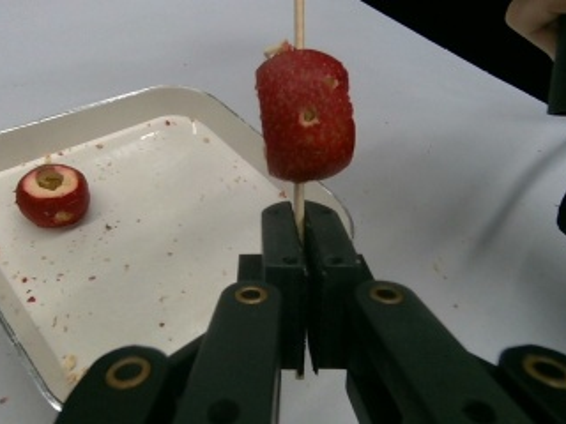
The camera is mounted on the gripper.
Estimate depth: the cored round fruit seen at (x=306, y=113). Estimated at 6.9 cm.
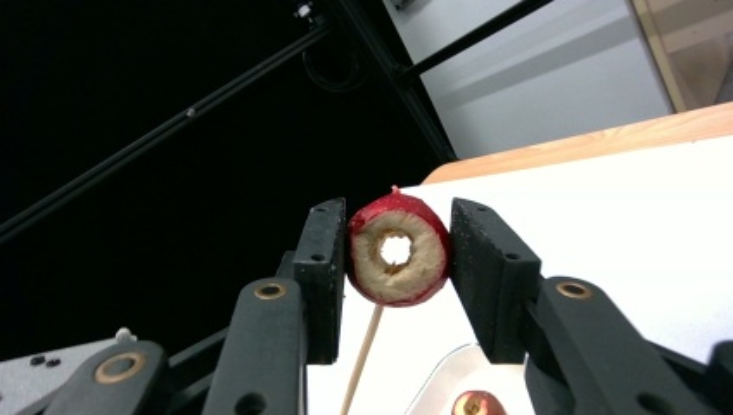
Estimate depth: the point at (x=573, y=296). Estimated at 6.6 cm.
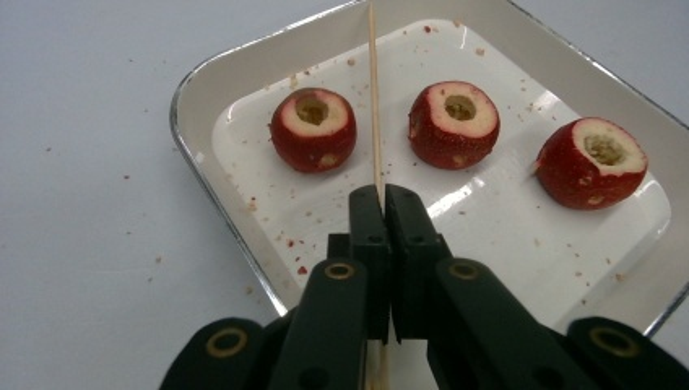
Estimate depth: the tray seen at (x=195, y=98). Estimated at 12.3 cm.
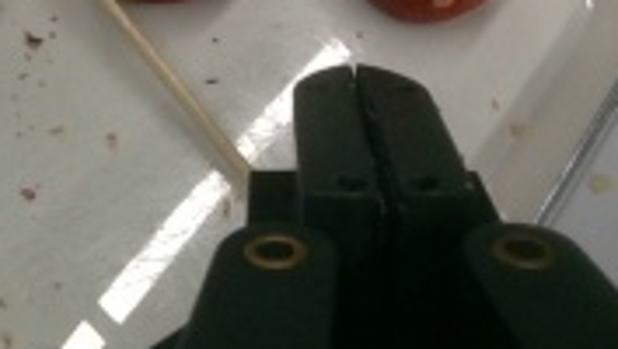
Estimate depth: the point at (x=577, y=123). Estimated at 12.4 cm.
